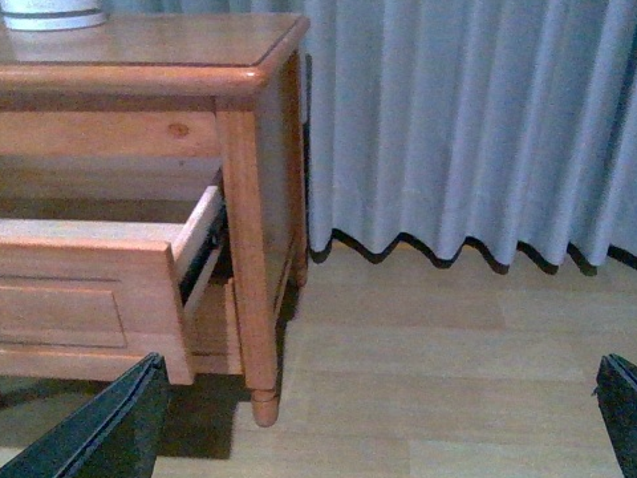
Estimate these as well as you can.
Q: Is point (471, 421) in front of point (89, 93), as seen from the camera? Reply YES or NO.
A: NO
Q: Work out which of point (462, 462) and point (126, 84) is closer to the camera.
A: point (126, 84)
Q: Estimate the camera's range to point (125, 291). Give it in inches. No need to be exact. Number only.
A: 17
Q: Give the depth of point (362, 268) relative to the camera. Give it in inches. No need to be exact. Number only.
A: 45
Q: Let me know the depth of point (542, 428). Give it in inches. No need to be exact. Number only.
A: 29
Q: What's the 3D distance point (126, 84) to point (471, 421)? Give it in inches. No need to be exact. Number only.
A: 25
